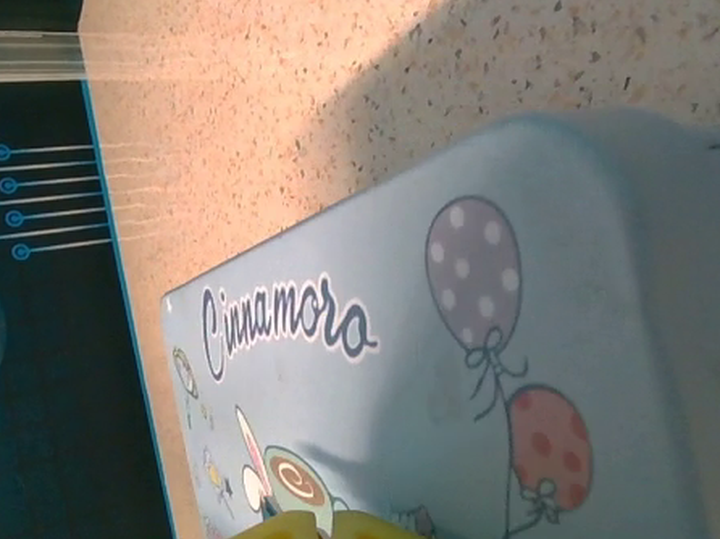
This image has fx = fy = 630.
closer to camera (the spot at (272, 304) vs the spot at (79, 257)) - The spot at (272, 304).
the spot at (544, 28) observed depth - 15.2 cm.
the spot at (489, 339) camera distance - 6.9 cm.
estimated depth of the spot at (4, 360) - 63.5 cm.
